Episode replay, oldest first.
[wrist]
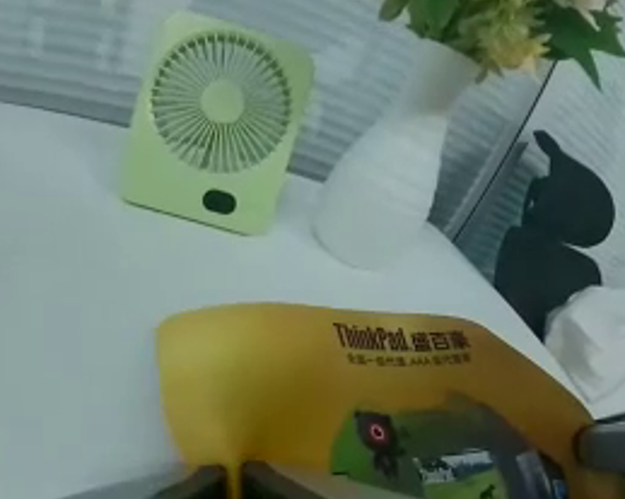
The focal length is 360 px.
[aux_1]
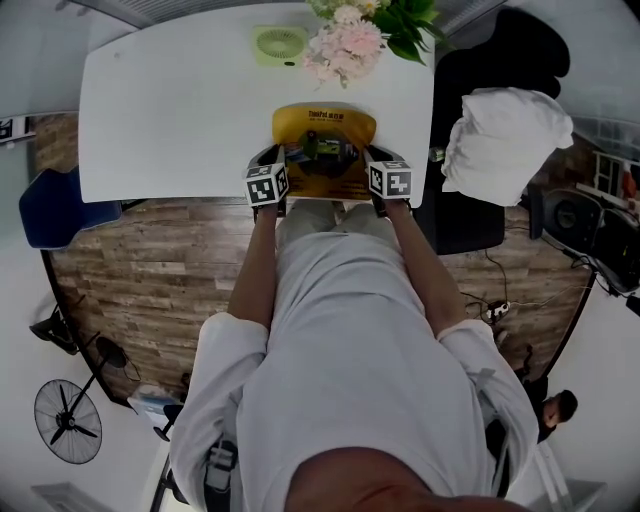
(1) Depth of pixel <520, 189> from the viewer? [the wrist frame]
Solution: ~74.3cm
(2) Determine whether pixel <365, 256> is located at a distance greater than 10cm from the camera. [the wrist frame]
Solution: Yes
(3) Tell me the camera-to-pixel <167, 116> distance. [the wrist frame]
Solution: ~26.2cm
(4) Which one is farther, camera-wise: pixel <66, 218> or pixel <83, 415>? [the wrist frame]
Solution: Pixel <66, 218>
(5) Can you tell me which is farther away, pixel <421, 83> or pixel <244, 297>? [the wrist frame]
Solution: Pixel <421, 83>
